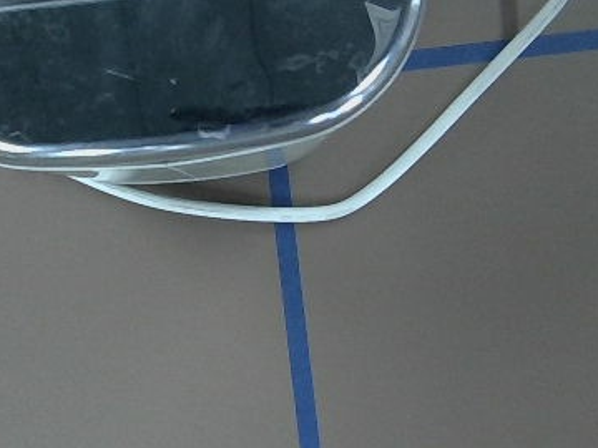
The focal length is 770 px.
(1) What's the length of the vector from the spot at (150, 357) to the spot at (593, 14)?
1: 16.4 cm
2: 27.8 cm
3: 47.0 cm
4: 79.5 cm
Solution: 2
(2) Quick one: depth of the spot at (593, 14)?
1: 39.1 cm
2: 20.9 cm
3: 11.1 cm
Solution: 1
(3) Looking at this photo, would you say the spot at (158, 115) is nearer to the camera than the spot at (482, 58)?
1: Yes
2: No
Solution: 1
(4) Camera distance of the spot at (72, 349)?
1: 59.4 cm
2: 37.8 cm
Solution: 2
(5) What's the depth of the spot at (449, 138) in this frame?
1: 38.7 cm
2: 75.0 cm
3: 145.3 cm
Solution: 1
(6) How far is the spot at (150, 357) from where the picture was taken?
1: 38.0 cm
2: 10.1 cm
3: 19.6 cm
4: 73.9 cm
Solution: 1
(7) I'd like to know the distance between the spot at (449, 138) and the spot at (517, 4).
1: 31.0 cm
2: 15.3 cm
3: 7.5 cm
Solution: 3
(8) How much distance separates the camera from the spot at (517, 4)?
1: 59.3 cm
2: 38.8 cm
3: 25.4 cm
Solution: 2
